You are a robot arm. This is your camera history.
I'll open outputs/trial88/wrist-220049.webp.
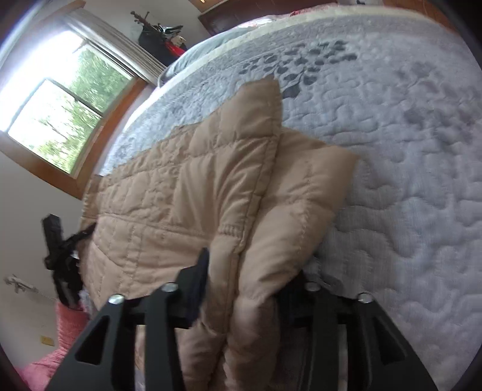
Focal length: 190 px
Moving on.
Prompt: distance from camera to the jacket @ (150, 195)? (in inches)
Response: 6.8

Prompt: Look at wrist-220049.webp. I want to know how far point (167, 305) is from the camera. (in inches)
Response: 2.6

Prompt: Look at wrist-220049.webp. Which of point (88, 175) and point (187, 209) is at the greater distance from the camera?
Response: point (88, 175)

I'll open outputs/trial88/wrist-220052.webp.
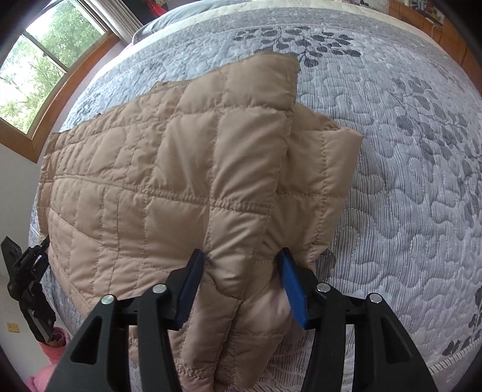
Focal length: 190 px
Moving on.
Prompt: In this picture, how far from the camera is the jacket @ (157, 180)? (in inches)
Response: 4.8

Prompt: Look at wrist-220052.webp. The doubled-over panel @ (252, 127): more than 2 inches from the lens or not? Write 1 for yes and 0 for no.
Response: 1

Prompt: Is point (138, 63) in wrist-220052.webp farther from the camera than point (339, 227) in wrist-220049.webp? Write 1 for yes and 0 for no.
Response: 1

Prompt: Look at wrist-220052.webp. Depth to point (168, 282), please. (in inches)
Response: 3.2

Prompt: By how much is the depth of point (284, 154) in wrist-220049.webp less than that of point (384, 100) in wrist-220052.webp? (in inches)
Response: 0.9

